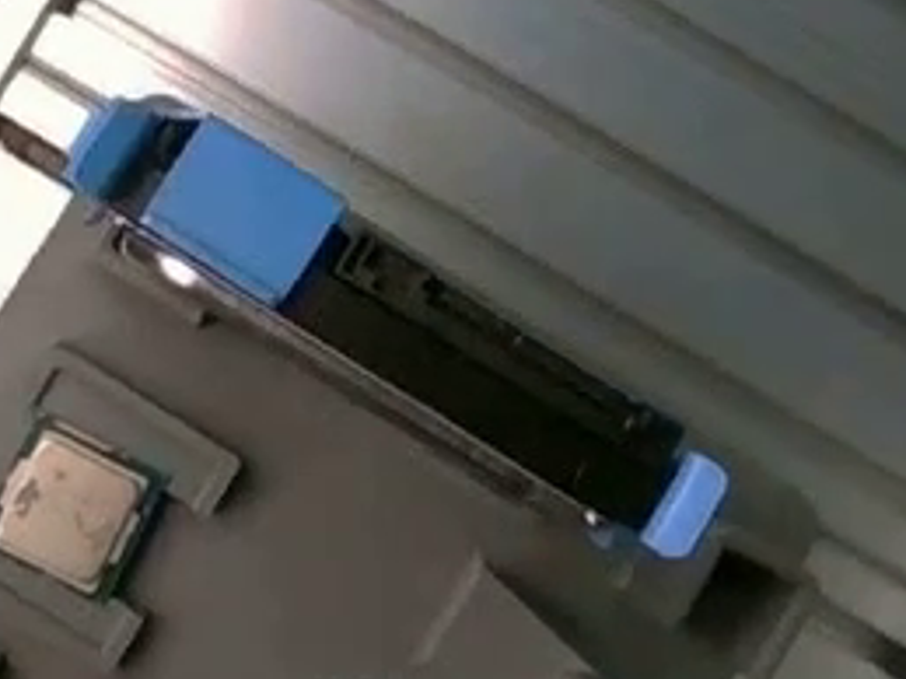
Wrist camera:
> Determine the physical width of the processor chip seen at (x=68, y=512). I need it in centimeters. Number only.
3.5
